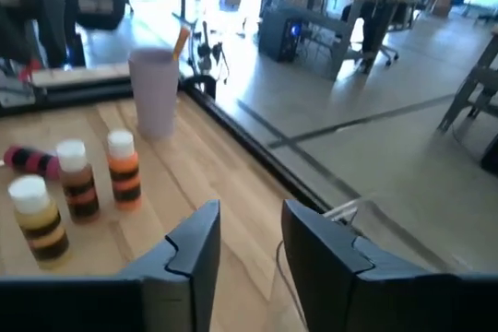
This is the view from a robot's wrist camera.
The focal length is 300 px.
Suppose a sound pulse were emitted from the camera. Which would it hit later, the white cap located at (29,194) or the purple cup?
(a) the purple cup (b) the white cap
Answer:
a
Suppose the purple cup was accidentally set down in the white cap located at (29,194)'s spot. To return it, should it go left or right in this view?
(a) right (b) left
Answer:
a
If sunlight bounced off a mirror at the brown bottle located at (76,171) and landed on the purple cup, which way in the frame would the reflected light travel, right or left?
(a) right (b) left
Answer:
a
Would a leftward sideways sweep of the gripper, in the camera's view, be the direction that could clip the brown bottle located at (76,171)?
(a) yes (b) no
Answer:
a
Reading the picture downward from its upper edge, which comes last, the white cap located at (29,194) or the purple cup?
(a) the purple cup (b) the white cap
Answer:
b
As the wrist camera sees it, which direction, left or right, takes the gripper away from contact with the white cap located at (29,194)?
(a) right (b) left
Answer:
a
